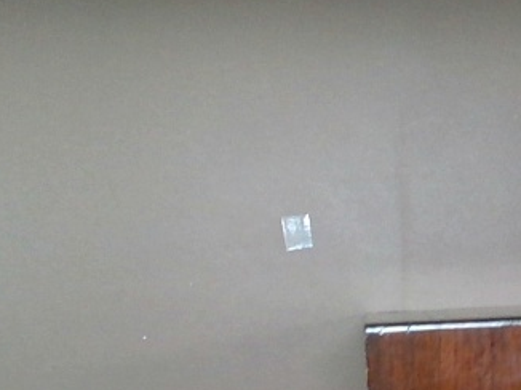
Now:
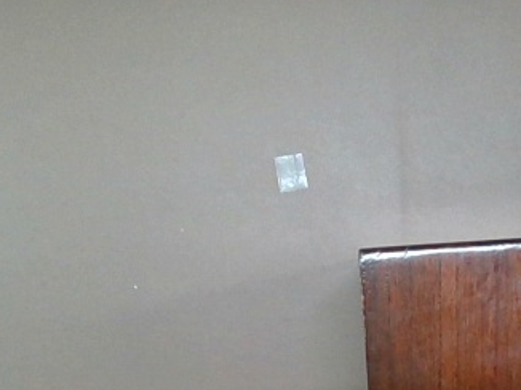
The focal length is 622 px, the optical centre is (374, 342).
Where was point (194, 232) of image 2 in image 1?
[203, 286]
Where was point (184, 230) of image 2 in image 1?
[193, 284]
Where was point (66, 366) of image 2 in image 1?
out of view
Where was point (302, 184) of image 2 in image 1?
[308, 243]
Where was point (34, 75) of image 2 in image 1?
[55, 135]
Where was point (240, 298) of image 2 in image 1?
[245, 350]
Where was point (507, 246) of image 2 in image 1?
[503, 324]
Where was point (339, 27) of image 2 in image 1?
[346, 97]
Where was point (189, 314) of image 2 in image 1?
[196, 364]
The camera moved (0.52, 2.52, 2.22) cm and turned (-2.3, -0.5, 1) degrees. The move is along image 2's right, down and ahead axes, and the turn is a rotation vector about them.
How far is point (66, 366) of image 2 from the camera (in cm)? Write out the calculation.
Same point in image 1: out of view, so can't triangulate
Depth by eye ≈ 54.4 cm
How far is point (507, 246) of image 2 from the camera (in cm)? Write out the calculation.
Same point in image 1: (503, 324)
Lens distortion: small
With the camera's turn undone = (503, 324) rotated by (2.3, 0.5, -1) degrees = (508, 297)
Disparity in y = 297 − 246 = 51 px
Pixels from centre = 297 − 342 = -45 px
Depth = (focal length × move down − pixels from centre × move ahead) ÷ disparity = (622 × 2.52 − (-45) × 2.22) ÷ 51 = (1567.44 − (-99.9)) ÷ 51 = 1667.34 ÷ 51 = 32.7 cm
